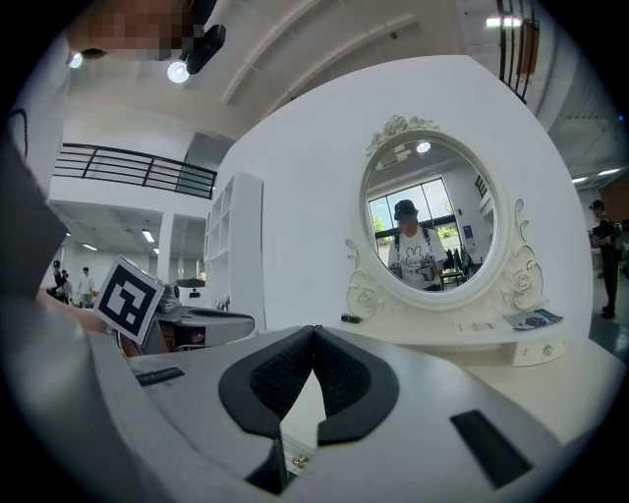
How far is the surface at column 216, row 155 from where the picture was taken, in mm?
~3783 mm
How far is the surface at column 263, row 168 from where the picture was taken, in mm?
~1207 mm
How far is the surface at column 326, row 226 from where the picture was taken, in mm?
~677 mm
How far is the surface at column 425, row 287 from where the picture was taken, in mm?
~390 mm
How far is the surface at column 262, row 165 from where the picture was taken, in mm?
~1229 mm
